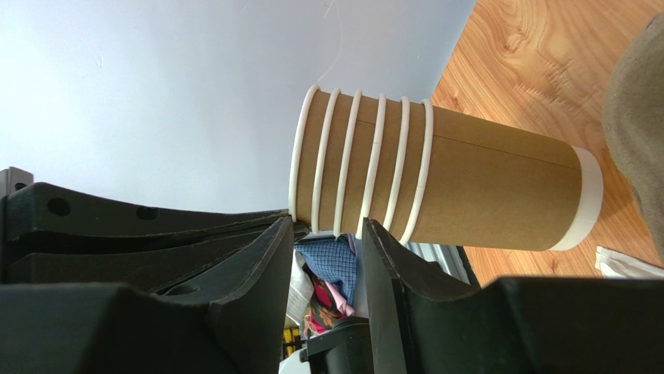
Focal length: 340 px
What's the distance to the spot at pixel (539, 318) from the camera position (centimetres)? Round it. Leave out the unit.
3
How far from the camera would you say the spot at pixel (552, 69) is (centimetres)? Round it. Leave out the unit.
23
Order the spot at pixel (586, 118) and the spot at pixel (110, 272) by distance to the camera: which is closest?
spot at pixel (110, 272)
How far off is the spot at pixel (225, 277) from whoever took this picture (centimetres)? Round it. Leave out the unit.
8
